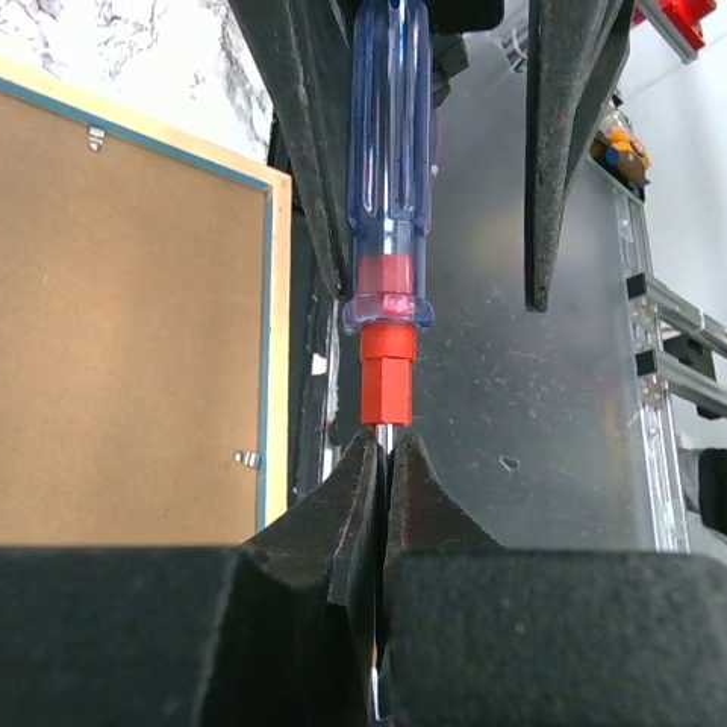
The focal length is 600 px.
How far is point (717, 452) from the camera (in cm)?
112.2
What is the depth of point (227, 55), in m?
0.449
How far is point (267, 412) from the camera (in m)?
0.376
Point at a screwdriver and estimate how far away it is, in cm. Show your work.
Location: (390, 155)
Endpoints: (350, 225), (429, 225)
Apparent size = 429 − 350 = 79 px
Physical size ≈ 1.8 cm
Depth = focal length × physical size ÷ apparent size = 600 × 1.8 ÷ 79 = 13.7 cm
